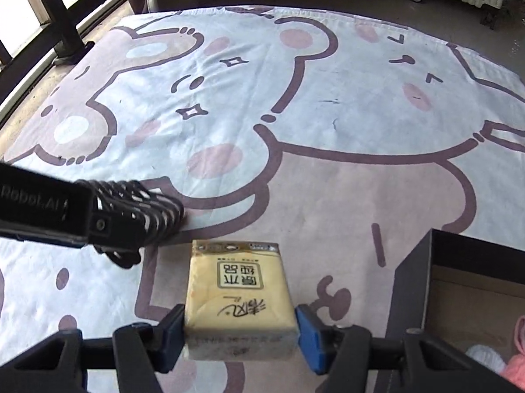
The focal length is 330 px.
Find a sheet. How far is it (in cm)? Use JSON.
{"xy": [369, 81], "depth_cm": 32.6}
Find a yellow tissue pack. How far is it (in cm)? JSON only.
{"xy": [237, 300], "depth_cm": 13.3}
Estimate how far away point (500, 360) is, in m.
0.165
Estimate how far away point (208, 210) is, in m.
0.270
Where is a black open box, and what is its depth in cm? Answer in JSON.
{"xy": [501, 290], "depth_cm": 19.7}
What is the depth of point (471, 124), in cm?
28.4
